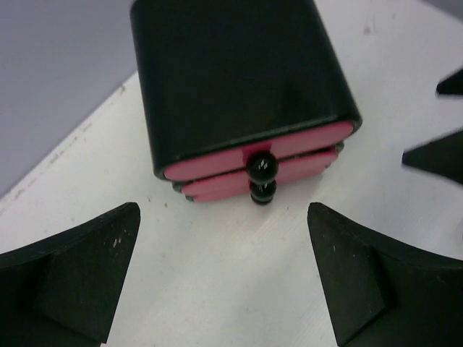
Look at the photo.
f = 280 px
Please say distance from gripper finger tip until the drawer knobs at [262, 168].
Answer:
107 millimeters
